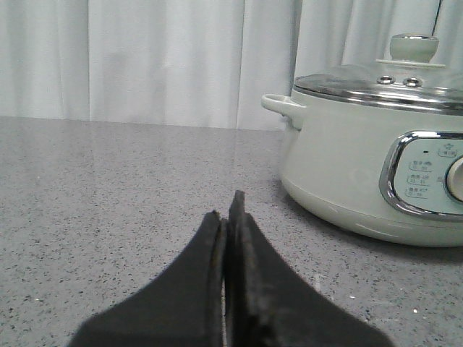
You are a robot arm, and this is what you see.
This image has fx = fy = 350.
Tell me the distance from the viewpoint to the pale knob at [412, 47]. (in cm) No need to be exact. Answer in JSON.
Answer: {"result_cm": 36}
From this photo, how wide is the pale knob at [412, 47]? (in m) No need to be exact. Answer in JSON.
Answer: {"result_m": 0.03}
